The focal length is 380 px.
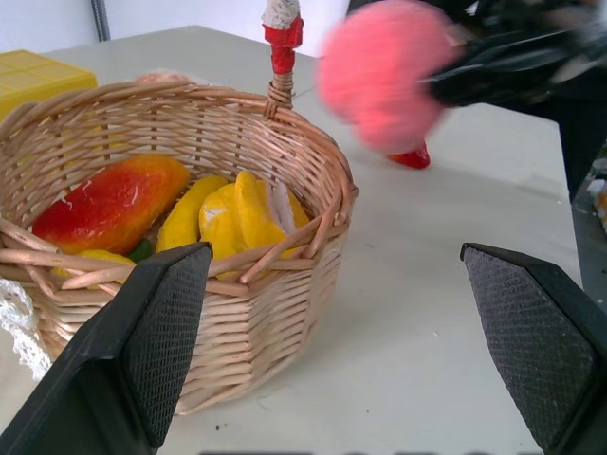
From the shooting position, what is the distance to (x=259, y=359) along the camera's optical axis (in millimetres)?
189

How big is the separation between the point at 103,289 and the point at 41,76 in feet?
0.984

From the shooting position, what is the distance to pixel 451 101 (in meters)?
0.149

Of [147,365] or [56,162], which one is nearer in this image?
[147,365]

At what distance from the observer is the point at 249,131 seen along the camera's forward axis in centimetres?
28.0

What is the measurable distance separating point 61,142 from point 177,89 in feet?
0.273

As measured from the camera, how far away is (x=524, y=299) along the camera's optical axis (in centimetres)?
7.5

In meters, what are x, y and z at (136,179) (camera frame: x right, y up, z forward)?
(-0.117, 0.034, 0.258)

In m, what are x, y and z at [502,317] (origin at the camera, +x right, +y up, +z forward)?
(0.045, -0.020, 0.084)

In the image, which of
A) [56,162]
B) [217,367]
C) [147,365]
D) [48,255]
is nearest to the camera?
[147,365]

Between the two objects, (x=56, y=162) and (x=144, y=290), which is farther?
(x=56, y=162)

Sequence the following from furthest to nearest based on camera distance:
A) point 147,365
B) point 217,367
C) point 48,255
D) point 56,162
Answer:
point 56,162
point 217,367
point 48,255
point 147,365

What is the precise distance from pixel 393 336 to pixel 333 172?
0.113m

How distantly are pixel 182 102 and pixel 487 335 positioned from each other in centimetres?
25.4

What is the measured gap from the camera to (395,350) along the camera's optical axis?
0.235m

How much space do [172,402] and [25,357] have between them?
137 millimetres

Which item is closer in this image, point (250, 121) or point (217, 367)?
point (217, 367)

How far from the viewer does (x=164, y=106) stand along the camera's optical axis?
270 mm

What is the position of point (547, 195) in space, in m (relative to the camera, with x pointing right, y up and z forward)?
(0.282, 0.038, 0.428)

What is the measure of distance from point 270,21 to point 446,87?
124mm

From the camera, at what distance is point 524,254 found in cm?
8.5

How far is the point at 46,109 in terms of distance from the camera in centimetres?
21.5

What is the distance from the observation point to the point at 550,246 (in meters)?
0.347
